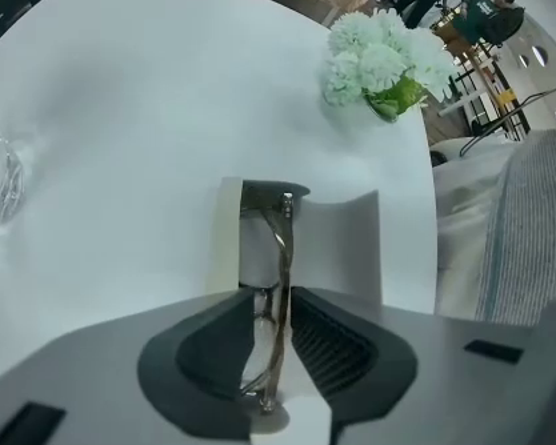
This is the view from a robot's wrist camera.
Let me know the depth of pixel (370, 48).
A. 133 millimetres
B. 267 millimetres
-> A
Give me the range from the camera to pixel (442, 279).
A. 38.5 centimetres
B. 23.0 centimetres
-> B
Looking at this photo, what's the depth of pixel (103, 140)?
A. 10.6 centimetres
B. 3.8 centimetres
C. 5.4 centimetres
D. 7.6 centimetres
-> A
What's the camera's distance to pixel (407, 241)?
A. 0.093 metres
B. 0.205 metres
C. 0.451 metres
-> B
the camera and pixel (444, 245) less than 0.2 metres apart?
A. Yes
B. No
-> B
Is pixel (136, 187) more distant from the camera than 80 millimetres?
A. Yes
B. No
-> A
